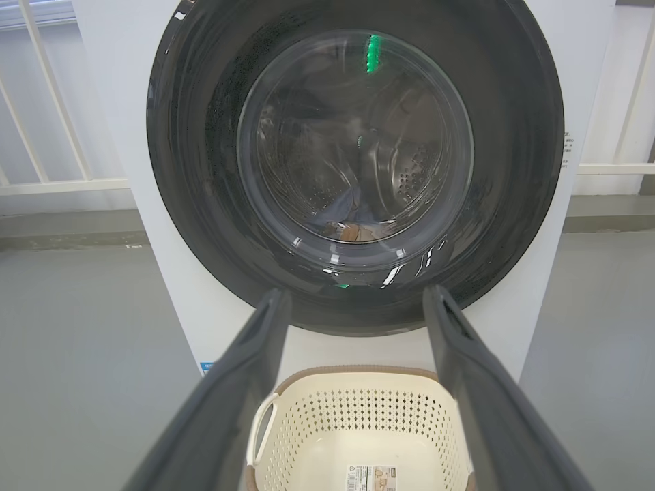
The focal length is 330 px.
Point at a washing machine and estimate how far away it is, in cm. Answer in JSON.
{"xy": [347, 131], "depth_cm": 41.0}
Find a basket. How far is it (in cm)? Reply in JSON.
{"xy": [356, 425], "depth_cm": 55.9}
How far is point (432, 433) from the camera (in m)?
0.522
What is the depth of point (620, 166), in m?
1.229
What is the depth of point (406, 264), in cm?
45.4
